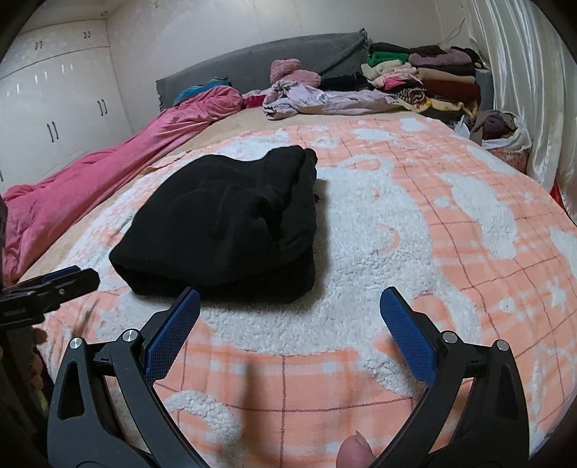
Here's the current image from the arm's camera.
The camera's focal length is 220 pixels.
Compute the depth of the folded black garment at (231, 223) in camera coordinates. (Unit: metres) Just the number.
0.153
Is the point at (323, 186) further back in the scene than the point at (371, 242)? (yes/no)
yes
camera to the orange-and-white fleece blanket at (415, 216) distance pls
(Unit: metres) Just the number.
0.202
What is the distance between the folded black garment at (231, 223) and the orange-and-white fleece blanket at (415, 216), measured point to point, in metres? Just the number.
0.177
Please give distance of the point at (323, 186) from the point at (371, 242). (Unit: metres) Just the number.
0.130
